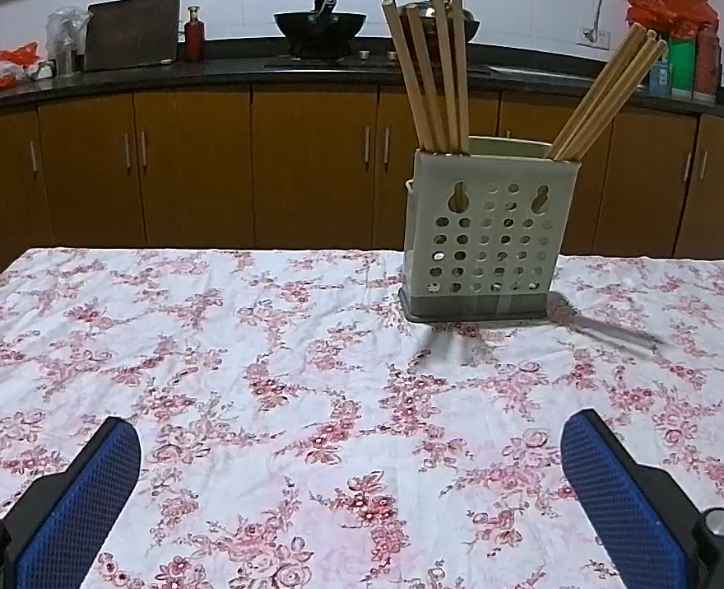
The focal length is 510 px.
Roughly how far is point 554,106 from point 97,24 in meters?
1.771

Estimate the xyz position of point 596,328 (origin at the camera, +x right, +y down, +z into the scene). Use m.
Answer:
(0.206, 0.031, 0.415)

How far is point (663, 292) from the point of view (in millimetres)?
480

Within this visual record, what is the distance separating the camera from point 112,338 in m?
0.369

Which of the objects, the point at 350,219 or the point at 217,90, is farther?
the point at 350,219

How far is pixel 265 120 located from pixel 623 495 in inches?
58.53

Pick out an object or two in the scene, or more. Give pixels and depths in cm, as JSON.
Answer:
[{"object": "utensil holder", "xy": [489, 236], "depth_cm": 38.6}, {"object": "bench", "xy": [271, 397], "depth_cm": 32.4}, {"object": "wok", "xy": [321, 22], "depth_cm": 143.0}, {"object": "dark kitchen counter", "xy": [209, 71], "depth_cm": 139.5}]

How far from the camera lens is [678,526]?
66 millimetres

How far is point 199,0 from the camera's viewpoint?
5.575ft

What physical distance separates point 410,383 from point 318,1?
4.711 ft

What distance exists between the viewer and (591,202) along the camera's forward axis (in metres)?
1.585

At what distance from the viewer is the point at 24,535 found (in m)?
0.065

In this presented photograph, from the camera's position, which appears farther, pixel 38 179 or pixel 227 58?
pixel 227 58

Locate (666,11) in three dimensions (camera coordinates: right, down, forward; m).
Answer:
(1.269, -1.146, 1.573)

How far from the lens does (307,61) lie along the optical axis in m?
1.516

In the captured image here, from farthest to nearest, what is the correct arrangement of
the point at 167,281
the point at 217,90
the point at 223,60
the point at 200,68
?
the point at 223,60 → the point at 200,68 → the point at 217,90 → the point at 167,281

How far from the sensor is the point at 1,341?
0.344 m

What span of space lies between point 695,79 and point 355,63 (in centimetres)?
147.3
